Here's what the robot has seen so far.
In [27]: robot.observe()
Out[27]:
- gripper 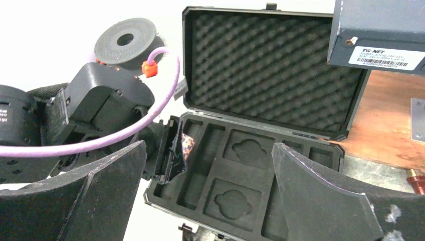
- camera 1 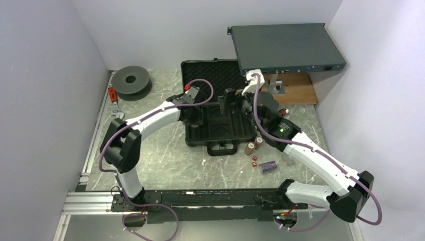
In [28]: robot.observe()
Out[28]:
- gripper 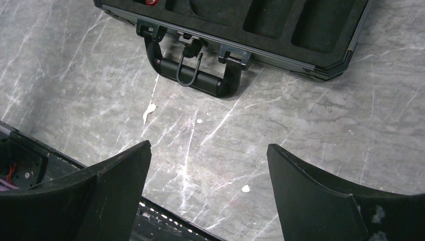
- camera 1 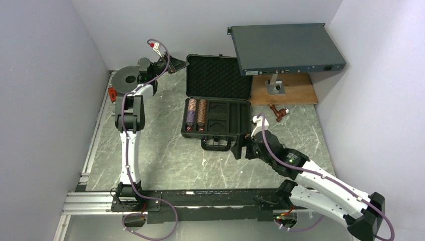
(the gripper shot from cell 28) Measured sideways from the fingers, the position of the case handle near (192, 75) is 0.024 meters to the left.
